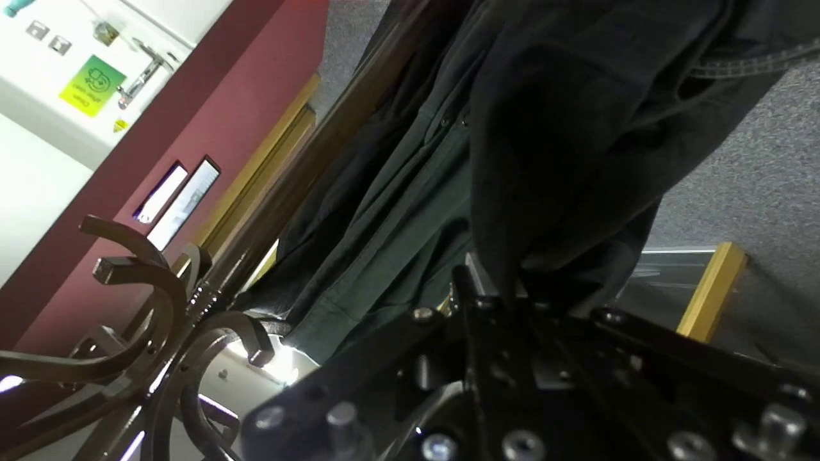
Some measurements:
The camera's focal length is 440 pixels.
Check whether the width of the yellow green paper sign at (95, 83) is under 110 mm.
Nope
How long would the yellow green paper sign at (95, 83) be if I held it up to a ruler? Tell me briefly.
close to 286 mm
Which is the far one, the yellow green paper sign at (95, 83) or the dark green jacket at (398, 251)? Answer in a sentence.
I think the yellow green paper sign.
